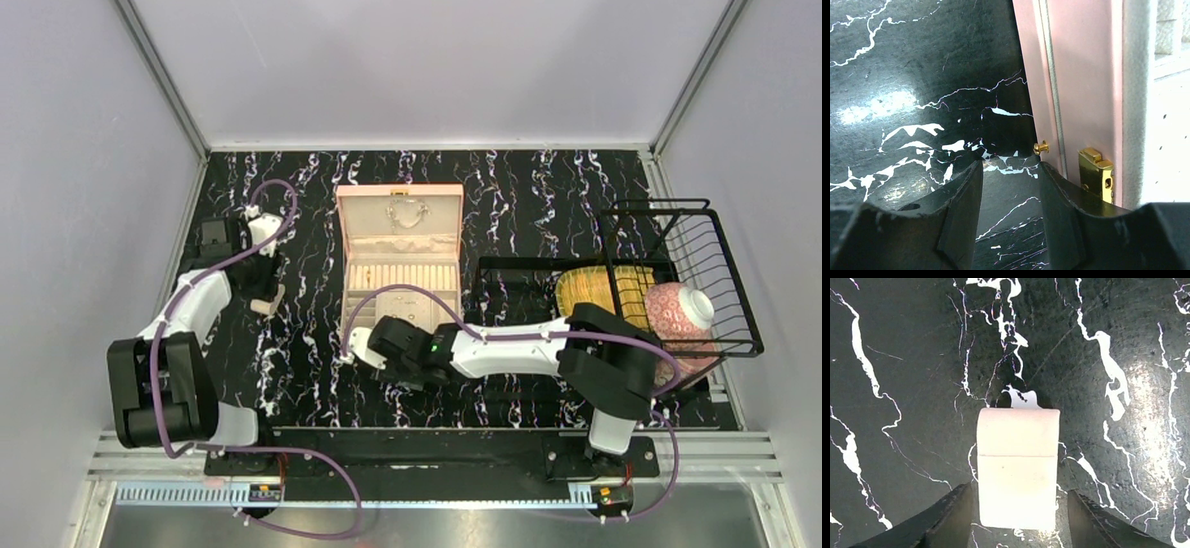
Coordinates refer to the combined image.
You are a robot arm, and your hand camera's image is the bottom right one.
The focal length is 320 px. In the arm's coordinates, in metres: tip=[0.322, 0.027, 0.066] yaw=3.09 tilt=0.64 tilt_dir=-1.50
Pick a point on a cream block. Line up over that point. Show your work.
Cream block: at (1016, 467)
Where the gripper would land: (1025, 481)
Error right in the image ≈ -0.004 m
Error up in the image ≈ 0.008 m
Image right, in the arm's axes = (cos(yaw), sin(yaw)) = (cos(3.09), sin(3.09)) = (-0.999, 0.052)
Image up, in the arm's axes = (-sin(yaw), cos(yaw)) = (-0.052, -0.999)
Move = error right · image right + error up · image up = -0.004 · (-0.999, 0.052) + 0.008 · (-0.052, -0.999) = (0.004, -0.008) m
Target = tip + move = (0.322, 0.027) + (0.004, -0.008) = (0.326, 0.019) m
Distance to move = √(0.004² + (-0.008)²) = 0.009 m
Lined up to begin with (within 0.02 m)? 0.009 < 0.02, so yes
